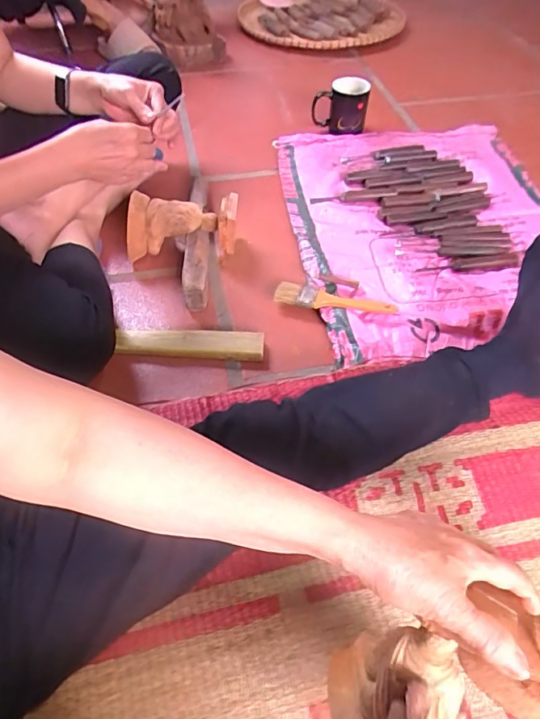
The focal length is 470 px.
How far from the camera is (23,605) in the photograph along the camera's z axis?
15.49 inches

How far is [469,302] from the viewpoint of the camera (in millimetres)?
703

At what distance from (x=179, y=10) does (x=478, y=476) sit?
1.122 metres

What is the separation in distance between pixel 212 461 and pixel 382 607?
291 mm

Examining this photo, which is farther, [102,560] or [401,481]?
[401,481]

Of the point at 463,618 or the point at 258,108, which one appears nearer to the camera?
the point at 463,618

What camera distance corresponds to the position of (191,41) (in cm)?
108.6

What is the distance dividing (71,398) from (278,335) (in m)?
0.414

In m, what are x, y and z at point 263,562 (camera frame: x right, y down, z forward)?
(-0.007, 0.215, 0.502)

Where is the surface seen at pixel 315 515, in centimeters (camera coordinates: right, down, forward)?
(3.0, 10.3, 31.3)

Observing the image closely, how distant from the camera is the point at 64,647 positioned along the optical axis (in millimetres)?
392

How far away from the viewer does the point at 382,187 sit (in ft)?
2.845

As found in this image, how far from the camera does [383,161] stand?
36.65 inches

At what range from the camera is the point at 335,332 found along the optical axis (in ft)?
2.247

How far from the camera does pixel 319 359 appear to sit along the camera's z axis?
66.4 centimetres

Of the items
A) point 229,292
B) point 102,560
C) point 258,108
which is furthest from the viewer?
point 258,108

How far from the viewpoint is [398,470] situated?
56.2 centimetres

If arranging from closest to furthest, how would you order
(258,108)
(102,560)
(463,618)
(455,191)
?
(463,618)
(102,560)
(455,191)
(258,108)

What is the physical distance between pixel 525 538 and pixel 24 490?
0.500 metres

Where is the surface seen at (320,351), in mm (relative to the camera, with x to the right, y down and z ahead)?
(72, -12, 674)

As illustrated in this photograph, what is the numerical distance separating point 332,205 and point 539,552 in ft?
2.055

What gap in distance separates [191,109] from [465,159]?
0.624m

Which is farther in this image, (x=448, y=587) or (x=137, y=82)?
(x=137, y=82)
